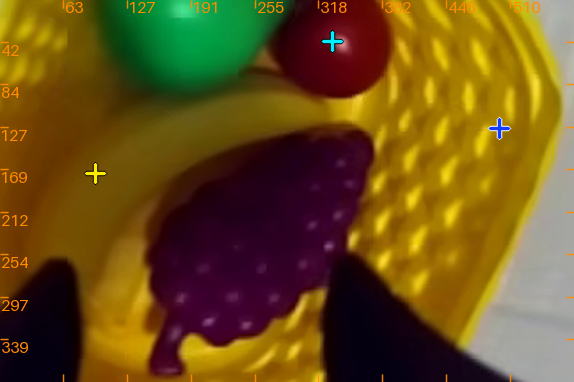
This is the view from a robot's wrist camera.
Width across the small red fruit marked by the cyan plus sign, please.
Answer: Around 4.4 cm
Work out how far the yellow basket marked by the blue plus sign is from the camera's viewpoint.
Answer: Around 23.6 cm
